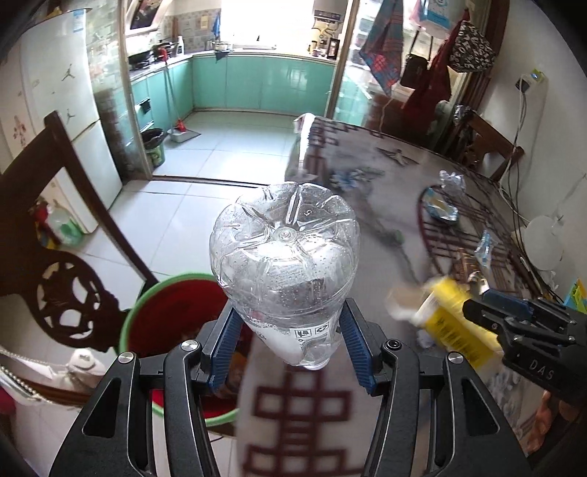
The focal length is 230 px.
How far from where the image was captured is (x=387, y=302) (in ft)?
0.877

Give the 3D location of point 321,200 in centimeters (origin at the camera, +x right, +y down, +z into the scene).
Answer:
(1.3, -1.7, 9.3)

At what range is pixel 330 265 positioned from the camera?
0.255ft

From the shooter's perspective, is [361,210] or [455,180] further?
[455,180]

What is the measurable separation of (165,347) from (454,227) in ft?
2.122

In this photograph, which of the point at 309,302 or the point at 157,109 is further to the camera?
the point at 157,109

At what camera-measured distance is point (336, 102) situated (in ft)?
3.210

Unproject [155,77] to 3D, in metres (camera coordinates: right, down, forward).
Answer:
(-1.122, -1.368, 1.255)

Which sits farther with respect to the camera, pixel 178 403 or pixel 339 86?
pixel 339 86

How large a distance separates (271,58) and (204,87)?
834 mm

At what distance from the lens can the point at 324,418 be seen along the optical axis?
17.7 centimetres

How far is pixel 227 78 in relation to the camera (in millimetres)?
1950

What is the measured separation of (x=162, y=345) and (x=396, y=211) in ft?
1.703

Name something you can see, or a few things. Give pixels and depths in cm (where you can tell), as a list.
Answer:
- table (367, 184): 41.9 cm
- red bucket (172, 312): 37.2 cm
- clear plastic bottle (284, 264)
- dark wooden chair (18, 244)

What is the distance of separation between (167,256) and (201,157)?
0.936m

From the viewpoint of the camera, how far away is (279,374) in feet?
0.669

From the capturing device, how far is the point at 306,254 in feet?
0.251

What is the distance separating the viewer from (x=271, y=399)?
0.613 ft
